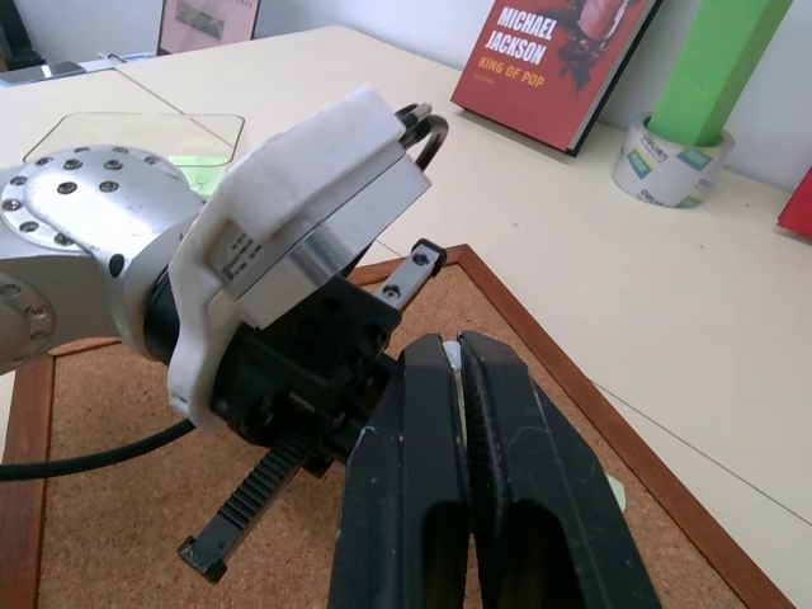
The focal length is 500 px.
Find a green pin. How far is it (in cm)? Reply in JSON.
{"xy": [731, 34], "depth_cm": 39.3}
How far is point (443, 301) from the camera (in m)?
0.328
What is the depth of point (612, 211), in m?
0.454
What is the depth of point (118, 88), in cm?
57.4
